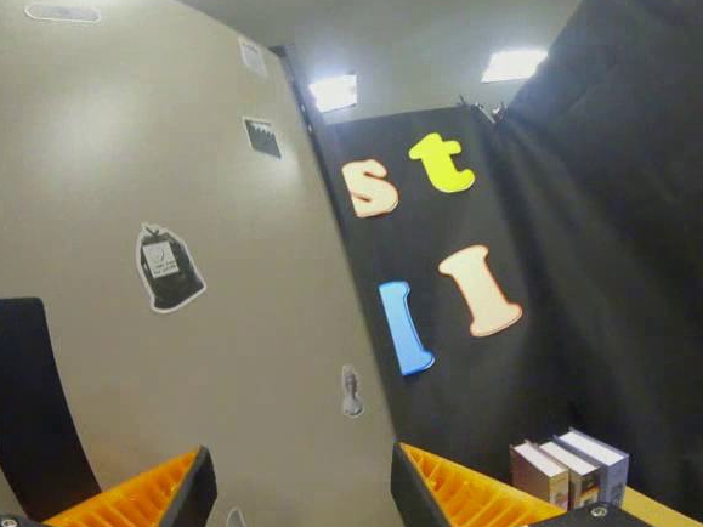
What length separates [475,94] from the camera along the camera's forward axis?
1.838m

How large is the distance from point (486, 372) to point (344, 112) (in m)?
1.428

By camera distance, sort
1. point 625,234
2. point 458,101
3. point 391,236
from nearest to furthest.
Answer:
point 625,234 → point 391,236 → point 458,101

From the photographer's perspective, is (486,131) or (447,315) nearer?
(447,315)

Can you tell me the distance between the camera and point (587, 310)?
1.050 meters

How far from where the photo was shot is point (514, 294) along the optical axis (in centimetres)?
120.1

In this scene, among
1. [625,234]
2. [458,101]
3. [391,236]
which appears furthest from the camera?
[458,101]

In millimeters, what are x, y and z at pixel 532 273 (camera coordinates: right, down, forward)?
(628, 35, 1244)

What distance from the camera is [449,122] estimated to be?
1672mm

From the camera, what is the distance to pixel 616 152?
0.899 m

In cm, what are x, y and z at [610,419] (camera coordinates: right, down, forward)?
(80.8, 51.1, 89.8)

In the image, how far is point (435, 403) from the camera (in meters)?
1.015

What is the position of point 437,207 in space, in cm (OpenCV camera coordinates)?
(31.8, -23.3, 138.7)

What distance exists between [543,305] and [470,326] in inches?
11.40

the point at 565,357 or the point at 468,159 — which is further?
the point at 468,159

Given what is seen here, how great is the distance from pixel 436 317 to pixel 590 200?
671 millimetres

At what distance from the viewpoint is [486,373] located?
1068 mm

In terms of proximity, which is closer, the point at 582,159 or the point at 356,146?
the point at 582,159

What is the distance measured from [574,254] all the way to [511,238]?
25.2 cm

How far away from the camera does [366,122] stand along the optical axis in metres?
1.641

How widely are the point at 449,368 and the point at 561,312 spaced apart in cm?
43.5

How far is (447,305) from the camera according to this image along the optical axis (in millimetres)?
1169

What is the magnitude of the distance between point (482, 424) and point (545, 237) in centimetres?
72.5
